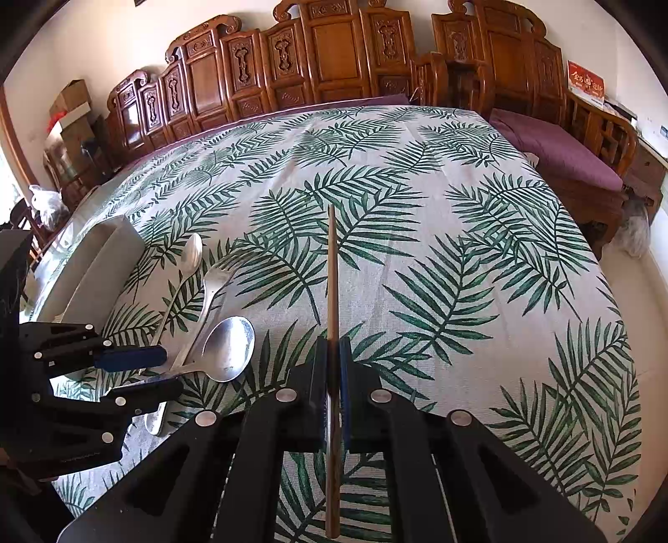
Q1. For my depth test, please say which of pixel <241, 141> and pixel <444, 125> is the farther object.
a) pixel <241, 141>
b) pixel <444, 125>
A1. a

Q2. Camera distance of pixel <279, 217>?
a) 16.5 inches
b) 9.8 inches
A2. b

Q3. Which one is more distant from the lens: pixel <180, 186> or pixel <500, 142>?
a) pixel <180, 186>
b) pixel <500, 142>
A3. a

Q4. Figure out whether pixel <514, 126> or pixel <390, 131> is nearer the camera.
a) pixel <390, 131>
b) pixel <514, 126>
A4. a

